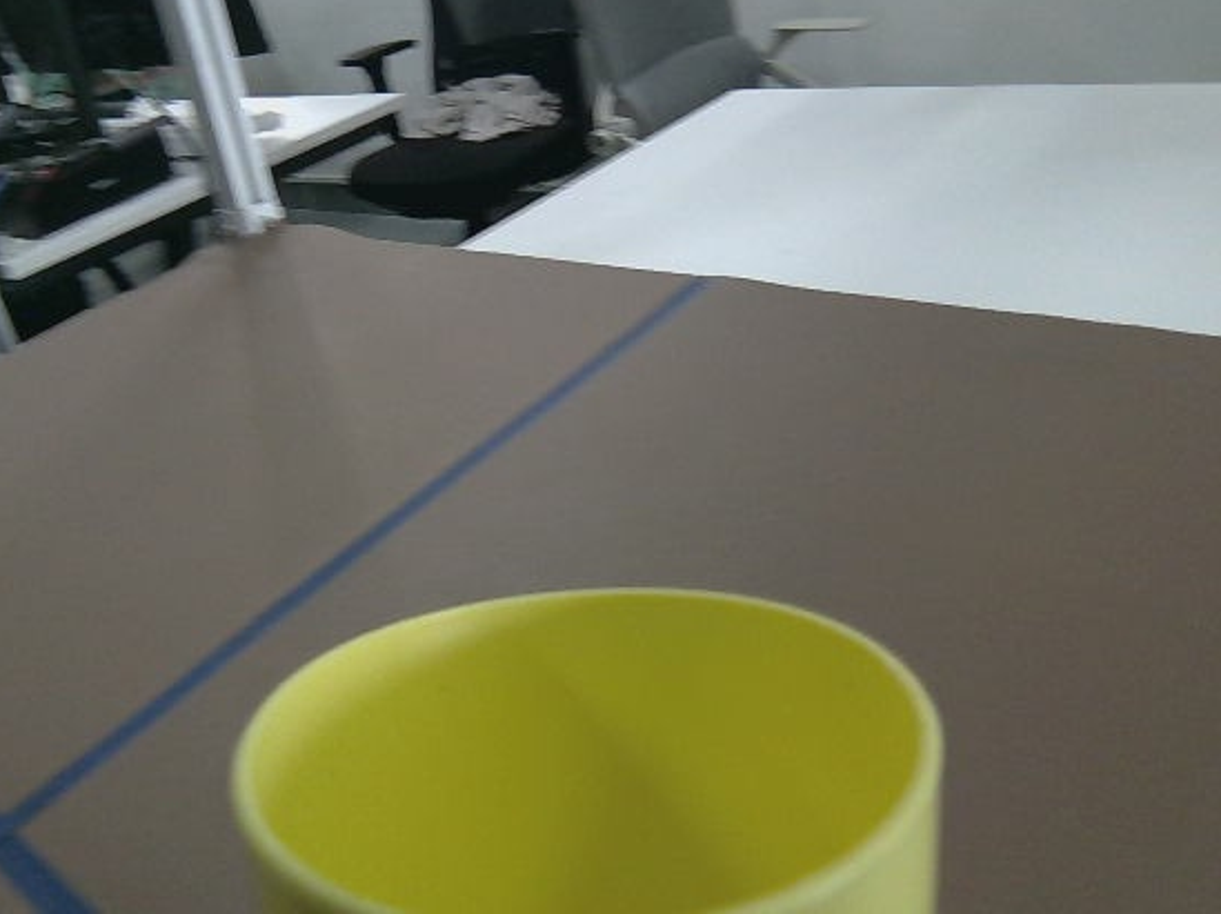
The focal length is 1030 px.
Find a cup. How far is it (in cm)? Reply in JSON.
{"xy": [608, 748], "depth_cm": 14.4}
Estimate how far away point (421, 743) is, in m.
0.14
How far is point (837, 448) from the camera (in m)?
0.41
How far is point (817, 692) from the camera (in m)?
0.13
